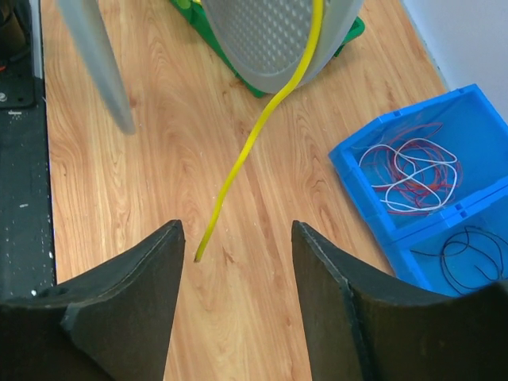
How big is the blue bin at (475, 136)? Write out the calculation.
Physical span ≈ 25.3 cm
Edge pixels: (358, 208), (500, 117)
Span in pixels = √((500 - 358)² + (208 - 117)²) = 169 px
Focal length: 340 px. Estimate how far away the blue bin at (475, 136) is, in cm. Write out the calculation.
Depth = focal length · physical span / span in pixels = 340 · 25.3 / 169 = 50.9 cm
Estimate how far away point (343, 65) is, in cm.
62.6
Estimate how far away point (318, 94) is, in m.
0.586
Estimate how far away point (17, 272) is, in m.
0.381
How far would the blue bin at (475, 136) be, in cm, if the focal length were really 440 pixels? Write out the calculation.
Depth = focal length · physical span / span in pixels = 440 · 25.3 / 169 = 65.9 cm
